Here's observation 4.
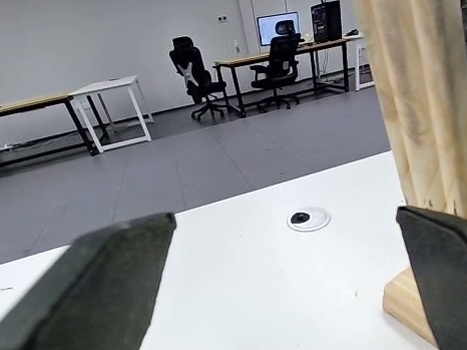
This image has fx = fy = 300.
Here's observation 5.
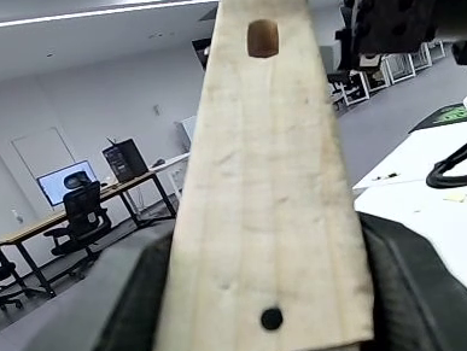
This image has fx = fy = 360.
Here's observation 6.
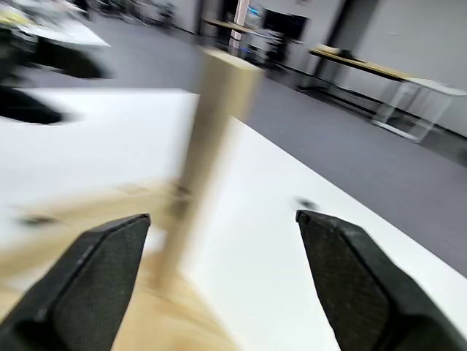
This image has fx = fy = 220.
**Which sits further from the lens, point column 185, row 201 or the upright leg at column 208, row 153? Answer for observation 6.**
point column 185, row 201

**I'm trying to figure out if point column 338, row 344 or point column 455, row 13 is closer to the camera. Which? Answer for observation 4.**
point column 455, row 13

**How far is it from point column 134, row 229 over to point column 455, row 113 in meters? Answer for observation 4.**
0.157 metres

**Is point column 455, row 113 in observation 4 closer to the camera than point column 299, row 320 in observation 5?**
no

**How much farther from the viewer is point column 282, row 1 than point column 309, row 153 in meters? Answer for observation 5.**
0.030 metres

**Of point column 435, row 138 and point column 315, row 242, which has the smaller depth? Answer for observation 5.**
point column 315, row 242

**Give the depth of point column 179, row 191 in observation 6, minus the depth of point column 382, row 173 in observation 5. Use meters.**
-0.699 metres

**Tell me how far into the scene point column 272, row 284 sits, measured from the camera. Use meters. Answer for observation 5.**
0.069 metres

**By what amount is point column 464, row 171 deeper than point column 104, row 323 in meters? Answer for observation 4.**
0.092 metres

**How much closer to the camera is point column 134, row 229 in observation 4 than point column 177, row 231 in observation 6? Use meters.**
0.117 metres

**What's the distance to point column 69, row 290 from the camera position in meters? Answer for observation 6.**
0.059 metres

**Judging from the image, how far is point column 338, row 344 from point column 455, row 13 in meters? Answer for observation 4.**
0.245 metres

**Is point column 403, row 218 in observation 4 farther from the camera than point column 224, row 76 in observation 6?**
no

